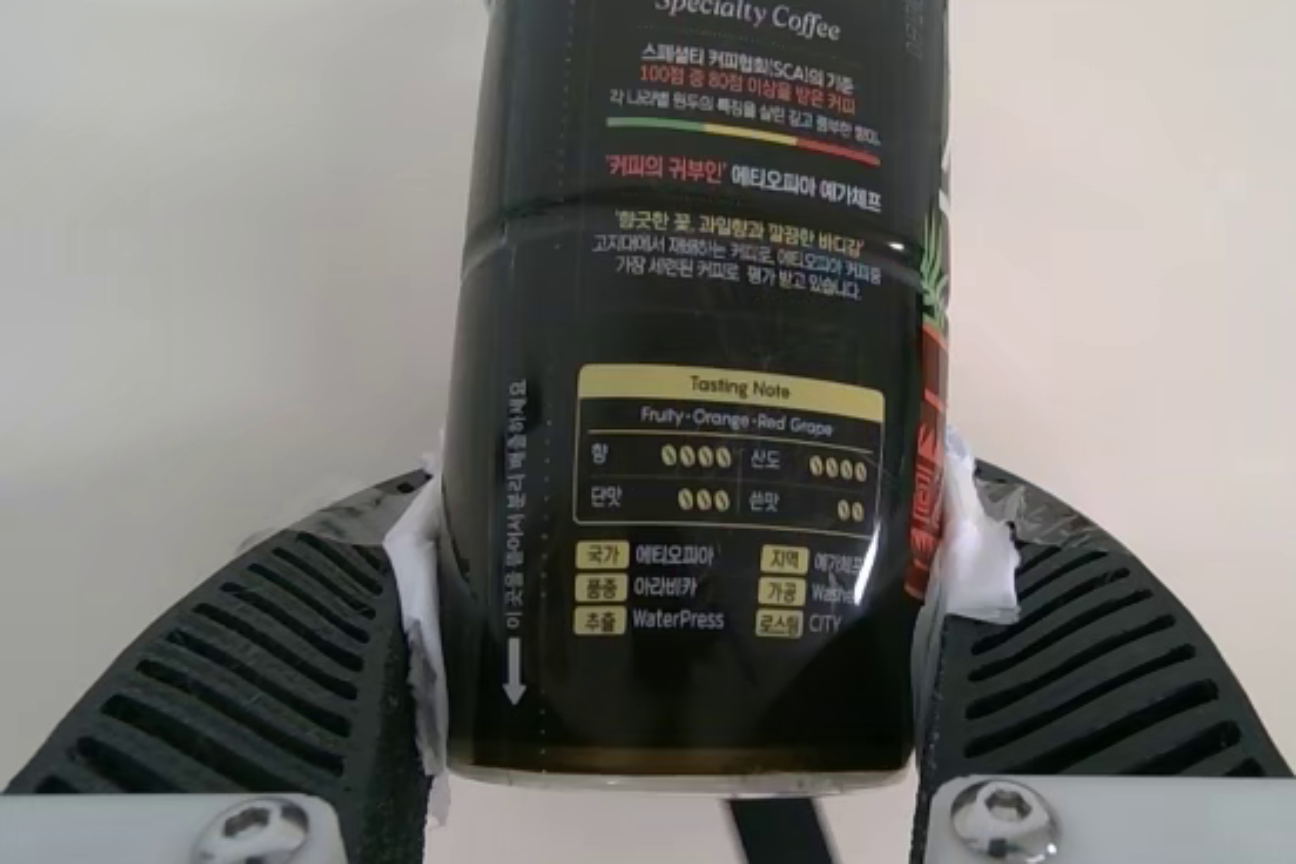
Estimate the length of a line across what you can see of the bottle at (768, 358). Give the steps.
Real size: about 5.5 cm
Edges: (455, 341), (945, 368)
Apparent size = sqrt((945 - 455)^2 + (368 - 341)^2) = 491 px
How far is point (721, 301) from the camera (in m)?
0.093
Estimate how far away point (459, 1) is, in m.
0.239
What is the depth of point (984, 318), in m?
0.249
